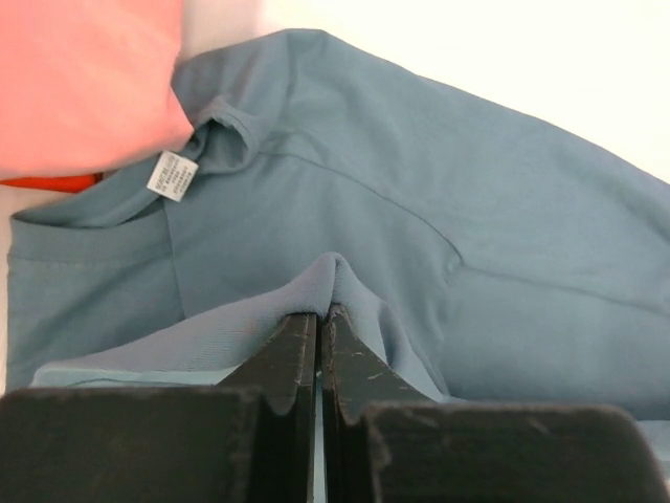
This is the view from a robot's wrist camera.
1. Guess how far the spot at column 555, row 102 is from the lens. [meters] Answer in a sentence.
The spot at column 555, row 102 appears at a camera distance of 0.403 m.
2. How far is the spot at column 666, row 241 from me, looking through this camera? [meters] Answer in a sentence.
The spot at column 666, row 241 sits 0.420 m from the camera.
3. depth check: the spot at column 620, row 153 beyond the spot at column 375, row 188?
yes
